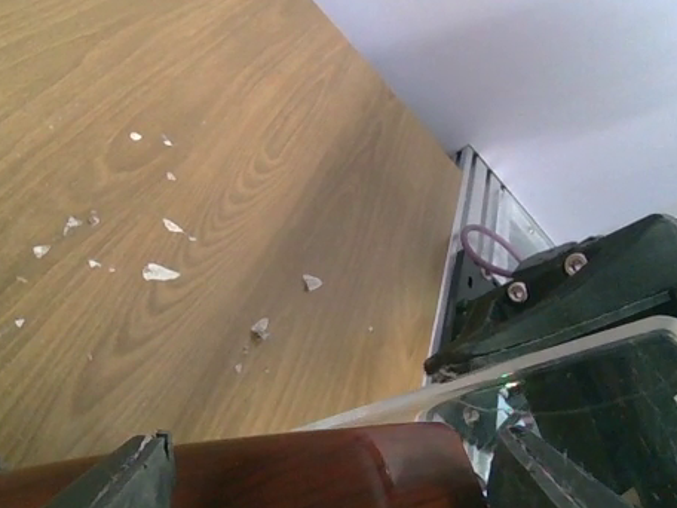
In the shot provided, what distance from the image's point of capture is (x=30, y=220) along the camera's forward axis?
276 mm

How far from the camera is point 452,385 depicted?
0.126 metres

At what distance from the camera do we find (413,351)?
457 mm

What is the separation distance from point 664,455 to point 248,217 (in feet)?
1.014

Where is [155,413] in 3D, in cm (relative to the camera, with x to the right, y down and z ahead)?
(-8.8, 7.7, 27.7)

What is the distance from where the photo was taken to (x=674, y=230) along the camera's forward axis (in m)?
0.153

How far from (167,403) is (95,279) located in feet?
0.232

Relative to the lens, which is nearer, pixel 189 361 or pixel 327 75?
pixel 189 361

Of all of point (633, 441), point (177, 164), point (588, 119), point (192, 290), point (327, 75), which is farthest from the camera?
point (588, 119)

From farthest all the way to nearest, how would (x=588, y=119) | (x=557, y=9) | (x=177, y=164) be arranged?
(x=588, y=119) > (x=557, y=9) > (x=177, y=164)

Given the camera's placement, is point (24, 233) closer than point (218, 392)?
Yes

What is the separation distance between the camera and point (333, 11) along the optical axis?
660 mm

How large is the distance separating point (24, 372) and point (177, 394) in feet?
0.244

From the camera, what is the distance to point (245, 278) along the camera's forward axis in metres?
0.362

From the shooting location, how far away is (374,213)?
510 mm

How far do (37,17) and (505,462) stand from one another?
0.363 meters

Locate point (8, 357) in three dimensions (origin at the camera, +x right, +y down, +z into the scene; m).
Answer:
(-0.140, 0.044, 0.240)

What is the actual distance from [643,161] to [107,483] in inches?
29.65

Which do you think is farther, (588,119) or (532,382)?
(588,119)

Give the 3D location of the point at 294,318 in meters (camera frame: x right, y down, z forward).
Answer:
(-0.028, 0.042, 0.377)

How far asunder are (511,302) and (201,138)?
27.2cm

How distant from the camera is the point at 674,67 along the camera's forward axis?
62.4 centimetres

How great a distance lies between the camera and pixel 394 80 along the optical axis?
699 mm
